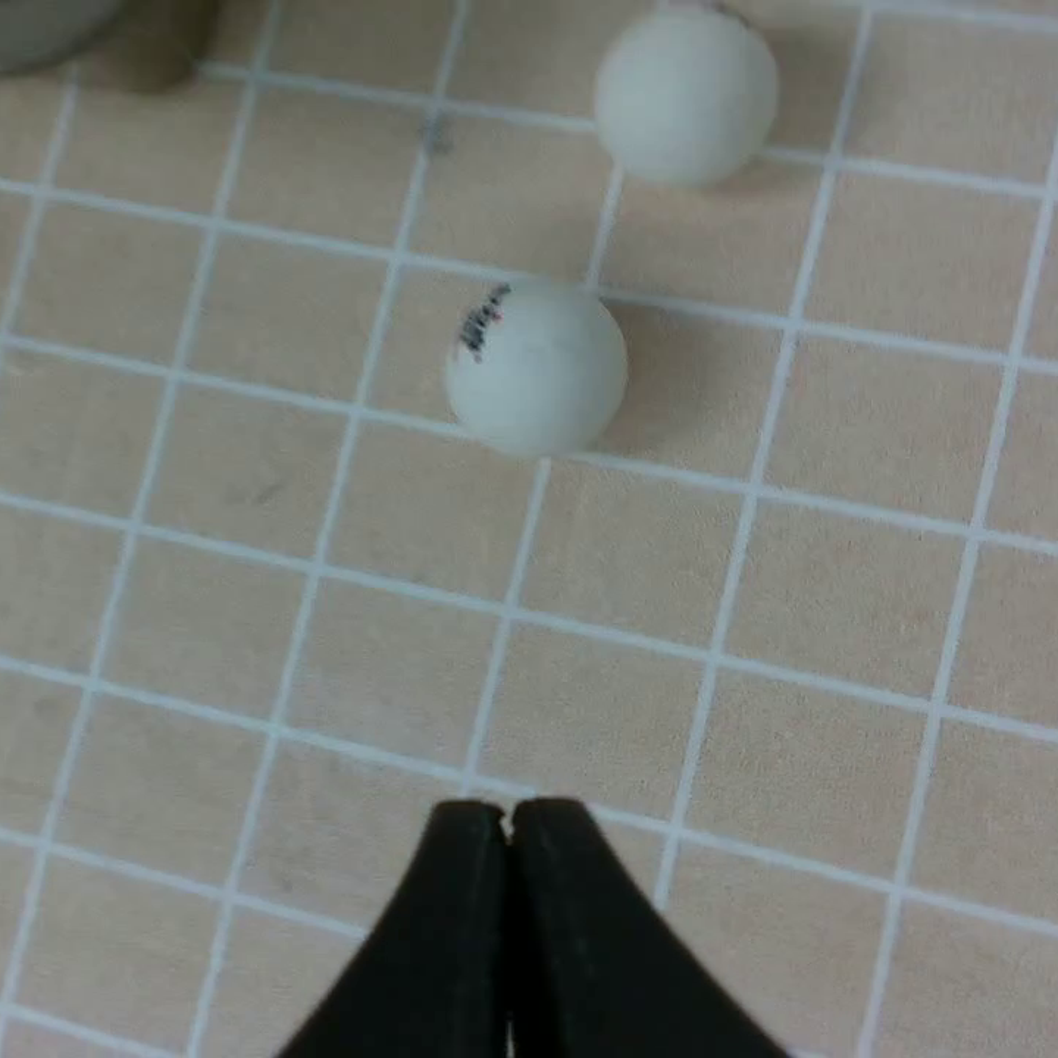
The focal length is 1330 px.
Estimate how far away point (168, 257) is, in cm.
33.6
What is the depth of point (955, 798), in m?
0.289
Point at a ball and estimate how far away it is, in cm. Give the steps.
Pixel: (534, 362)
Edge pixels: (445, 368), (626, 368)
Size in pixels = 626 - 445 = 181 px
True size ≈ 3.9 cm
Depth = focal length * true size / size in pixels = 1330 * 3.9 / 181 = 28.7 cm
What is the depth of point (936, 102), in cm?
30.8
